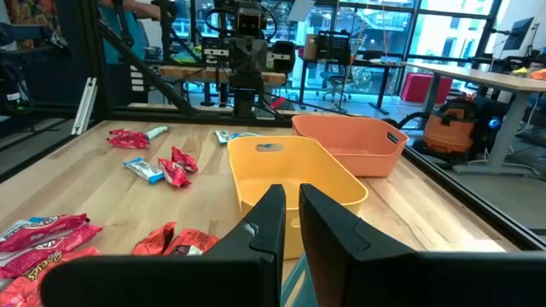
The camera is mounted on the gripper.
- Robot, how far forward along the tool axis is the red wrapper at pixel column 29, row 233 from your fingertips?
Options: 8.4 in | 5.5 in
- 5.5 in
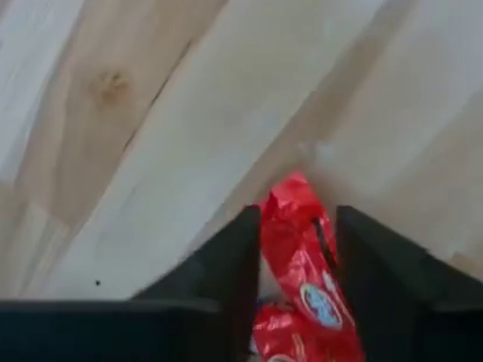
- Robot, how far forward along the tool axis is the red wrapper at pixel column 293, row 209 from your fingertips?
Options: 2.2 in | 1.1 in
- 1.1 in
